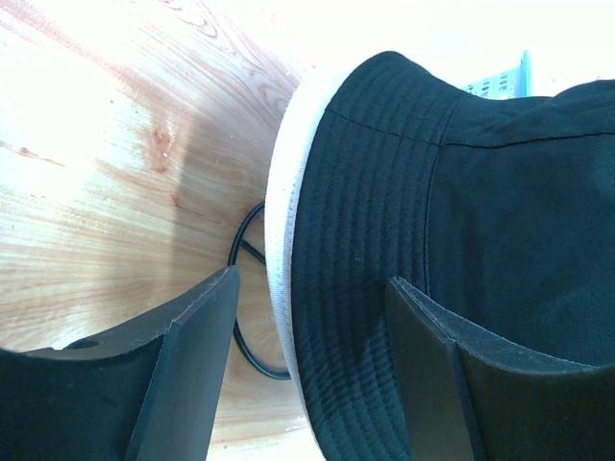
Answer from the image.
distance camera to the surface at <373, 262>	154 millimeters
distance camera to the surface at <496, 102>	188 millimeters
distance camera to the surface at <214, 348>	116 millimeters
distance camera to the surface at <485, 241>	143 millimeters
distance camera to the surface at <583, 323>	121 millimeters
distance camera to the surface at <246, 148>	275 millimeters
